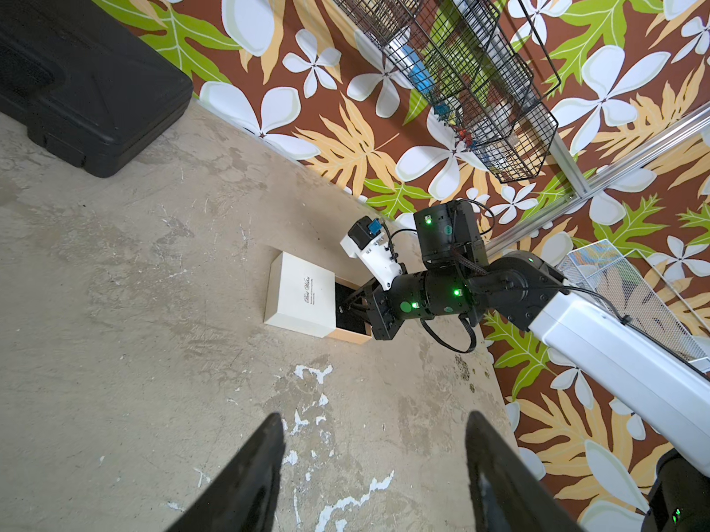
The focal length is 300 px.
[request] left or right of the gripper, the box at (304, 285)?
A: right B: left
[reply] B
[request] For alignment with the black case at (49, 60), is a rightward move of the end effector required?
A: No B: Yes
[reply] A
[request] Along the gripper's pointing direction, would the black case at (49, 60) lie beyond a 58 centimeters advance?
A: No B: Yes
[reply] A
[request] As seen by the hand camera, should the hand move up or down to line up on the black case at (49, 60)?
A: up B: down
[reply] A
[request] How far must the end effector move forward until its tips are level with the box at (304, 285)?
A: 30 centimeters B: 20 centimeters
[reply] A
